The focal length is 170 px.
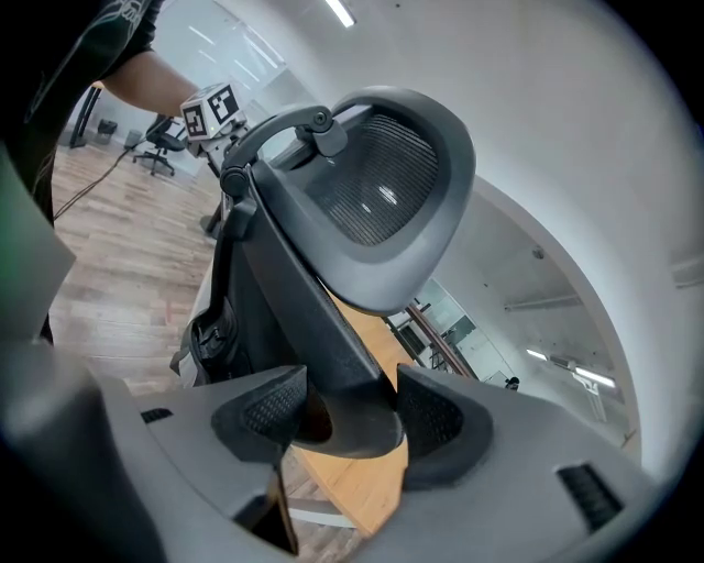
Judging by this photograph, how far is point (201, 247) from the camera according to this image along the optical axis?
129.6 centimetres

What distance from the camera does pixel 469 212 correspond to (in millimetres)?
3114

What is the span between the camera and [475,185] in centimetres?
113.2

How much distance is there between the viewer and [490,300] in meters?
4.263

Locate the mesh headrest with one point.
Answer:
(384, 181)

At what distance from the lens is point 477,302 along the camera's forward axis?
15.740ft

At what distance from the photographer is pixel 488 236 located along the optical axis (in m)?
3.073

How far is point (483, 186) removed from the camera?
1066mm

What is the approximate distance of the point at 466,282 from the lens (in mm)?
4819
